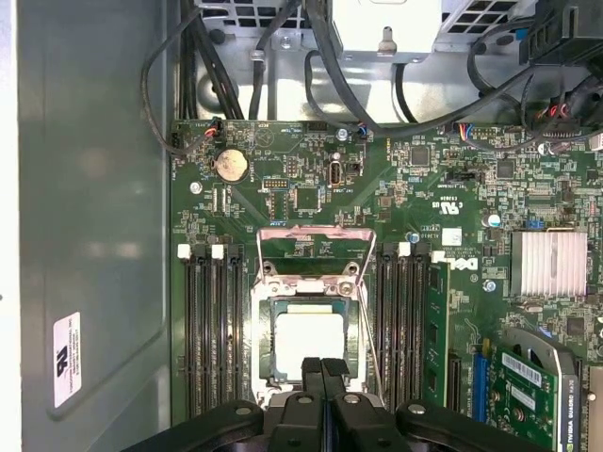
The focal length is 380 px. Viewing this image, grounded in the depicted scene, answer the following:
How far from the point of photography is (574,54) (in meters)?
0.188

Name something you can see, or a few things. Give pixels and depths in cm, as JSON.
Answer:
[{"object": "cpu", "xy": [309, 342], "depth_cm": 24.1}, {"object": "green motherboard", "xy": [284, 179], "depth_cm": 24.6}]

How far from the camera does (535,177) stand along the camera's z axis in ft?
0.824

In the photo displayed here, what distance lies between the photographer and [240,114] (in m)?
0.254

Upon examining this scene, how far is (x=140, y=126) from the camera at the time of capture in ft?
0.663

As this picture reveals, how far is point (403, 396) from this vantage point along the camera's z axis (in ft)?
0.824

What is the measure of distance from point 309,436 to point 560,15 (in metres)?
0.213

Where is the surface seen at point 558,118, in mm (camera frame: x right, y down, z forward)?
(172, -76, 246)

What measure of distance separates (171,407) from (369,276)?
0.160m

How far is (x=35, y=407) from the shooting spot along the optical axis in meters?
0.118

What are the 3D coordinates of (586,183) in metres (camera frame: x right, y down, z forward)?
(0.196, -0.033, 0.252)

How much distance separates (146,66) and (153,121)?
3.1 cm

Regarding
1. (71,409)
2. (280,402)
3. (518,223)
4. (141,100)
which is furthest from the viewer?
(518,223)

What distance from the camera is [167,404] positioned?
24.6cm

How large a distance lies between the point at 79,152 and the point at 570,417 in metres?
0.255

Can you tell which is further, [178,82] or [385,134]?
[178,82]

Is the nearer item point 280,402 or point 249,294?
point 280,402

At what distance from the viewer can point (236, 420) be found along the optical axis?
0.101 meters
